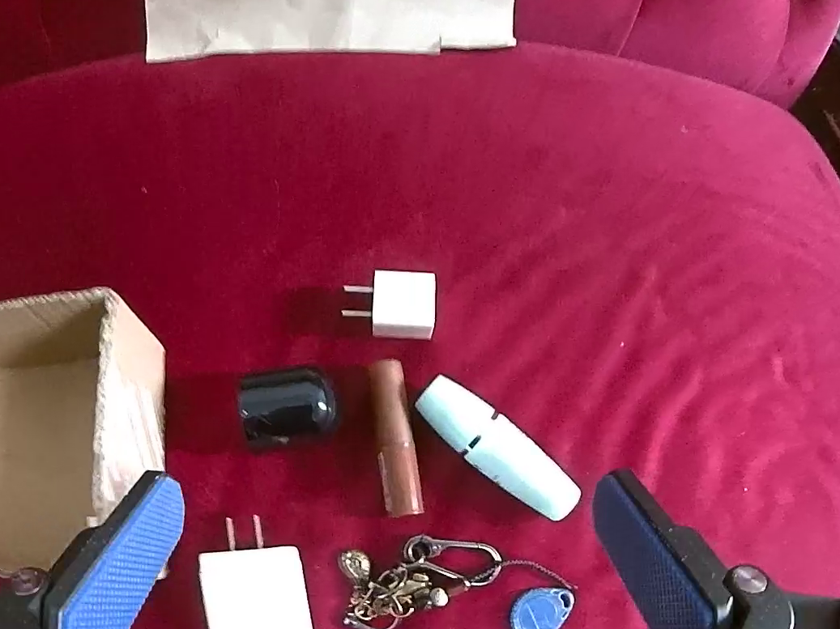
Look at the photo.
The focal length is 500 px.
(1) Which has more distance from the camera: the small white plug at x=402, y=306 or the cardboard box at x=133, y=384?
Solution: the small white plug
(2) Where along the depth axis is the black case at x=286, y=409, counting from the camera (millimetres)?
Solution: 207 millimetres
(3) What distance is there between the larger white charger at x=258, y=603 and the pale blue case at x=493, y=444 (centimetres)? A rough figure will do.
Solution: 12 centimetres
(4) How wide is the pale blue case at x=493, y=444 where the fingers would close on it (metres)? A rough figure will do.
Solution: 0.03 metres
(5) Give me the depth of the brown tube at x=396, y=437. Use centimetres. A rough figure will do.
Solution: 22 centimetres
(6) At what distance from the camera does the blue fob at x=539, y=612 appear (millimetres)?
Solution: 201 millimetres
